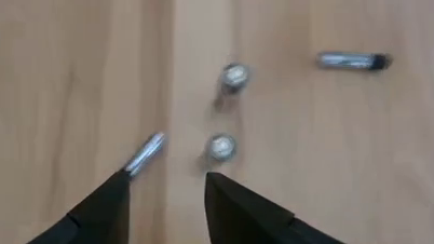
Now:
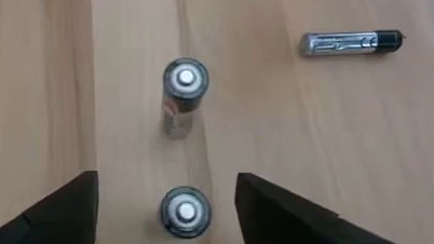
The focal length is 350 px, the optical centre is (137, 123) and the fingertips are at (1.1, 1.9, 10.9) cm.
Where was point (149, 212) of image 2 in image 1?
[200, 151]
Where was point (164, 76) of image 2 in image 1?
[222, 72]
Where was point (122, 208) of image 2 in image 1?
[184, 152]
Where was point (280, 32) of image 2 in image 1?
[304, 48]
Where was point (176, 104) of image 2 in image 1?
[227, 89]
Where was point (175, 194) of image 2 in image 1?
[216, 137]
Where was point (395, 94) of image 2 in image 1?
[380, 100]
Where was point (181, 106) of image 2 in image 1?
[230, 91]
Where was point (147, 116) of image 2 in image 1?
[205, 94]
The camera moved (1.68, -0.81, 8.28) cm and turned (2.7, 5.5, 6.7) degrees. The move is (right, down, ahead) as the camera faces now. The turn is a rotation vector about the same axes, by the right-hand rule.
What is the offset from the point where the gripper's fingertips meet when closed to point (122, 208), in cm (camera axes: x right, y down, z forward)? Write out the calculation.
In image 1: (184, 152)
Lens distortion: small
Without the rotation = (184, 152) rotated by (-2.7, -5.5, -6.7) degrees = (154, 165)
Shift in y = 165 − 208 = -43 px
Pixels from centre = 165 − 123 = 42 px
Depth = (focal length × move down − pixels from centre × move ahead) / shift = (350 × (-0.81) − 42 × 8.28) / (-43) = (-283.5 − 347.76) / (-43) = -631.26 / (-43) = 14.7 cm
Right of the camera = (x − centre x) × depth / focal length = (122 − 137) × 14.7 / 350 = -0.6 cm
Down from the camera = (y − centre y) × depth / focal length = (208 − 123) × 14.7 / 350 = 3.6 cm
From the fingertips = (right, down, depth) − fingertips = (-0.6, 3.6, 14.7) − (1.1, 1.9, 10.9) = (-1.7, 1.7, 3.8) cm
Would closing now pinch that exact spot? no
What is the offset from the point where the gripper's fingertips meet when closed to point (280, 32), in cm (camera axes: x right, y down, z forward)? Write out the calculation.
In image 1: (304, 48)
Lens distortion: small
Without the rotation = (304, 48) rotated by (-2.7, -5.5, -6.7) degrees = (255, 51)
Shift in x = 255 − 280 = -25 px
Pixels from centre = 255 − 137 = 118 px
Depth = (focal length × move right − pixels from centre × move ahead) / shift = (350 × 1.68 − 118 × 8.28) / (-25) = (588 − 977.04) / (-25) = -389.04 / (-25) = 15.6 cm
Right of the camera = (x − centre x) × depth / focal length = (280 − 137) × 15.6 / 350 = 6.4 cm
Down from the camera = (y − centre y) × depth / focal length = (32 − 123) × 15.6 / 350 = -4.1 cm
From the fingertips = (right, down, depth) − fingertips = (6.4, -4.1, 15.6) − (1.1, 1.9, 10.9) = (5.3, -6.0, 4.7) cm
Would closing now pinch that exact spot? no
